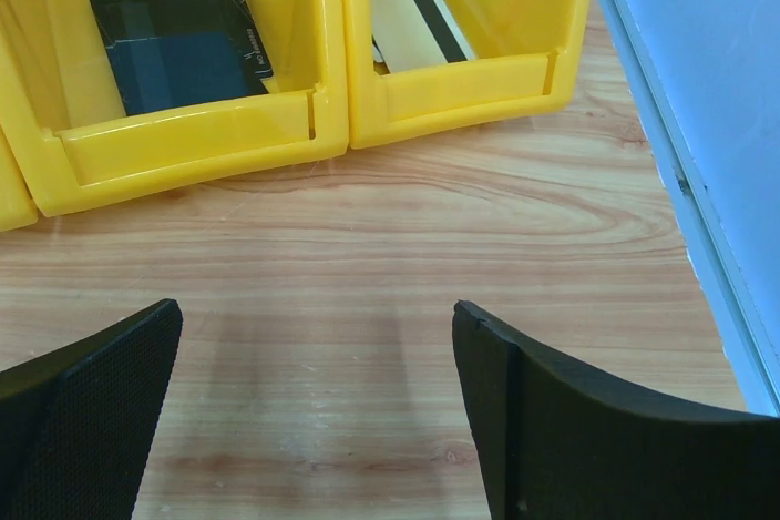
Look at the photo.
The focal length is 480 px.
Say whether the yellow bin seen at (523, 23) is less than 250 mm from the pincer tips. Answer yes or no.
yes
